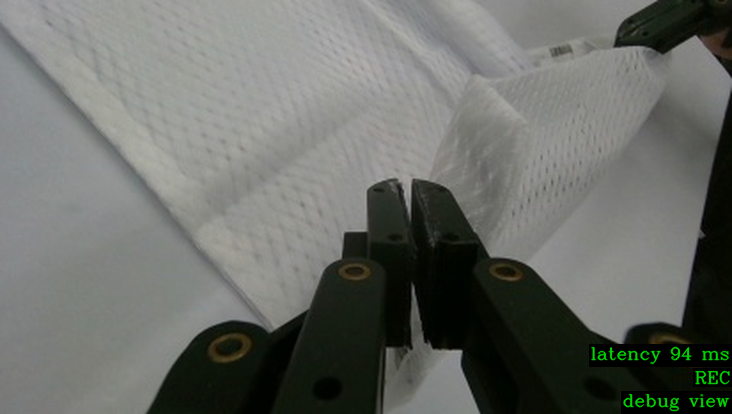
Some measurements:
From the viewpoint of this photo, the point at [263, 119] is 16.0 centimeters away.
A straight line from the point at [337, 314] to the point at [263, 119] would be 11.7 centimeters long.
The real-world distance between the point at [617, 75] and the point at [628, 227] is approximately 10.9 centimeters.
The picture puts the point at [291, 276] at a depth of 14.3 centimeters.
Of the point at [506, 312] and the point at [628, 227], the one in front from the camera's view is the point at [506, 312].
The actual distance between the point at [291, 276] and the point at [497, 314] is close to 9.4 centimeters.
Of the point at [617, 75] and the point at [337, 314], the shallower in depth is the point at [337, 314].
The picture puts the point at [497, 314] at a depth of 6.4 centimeters.
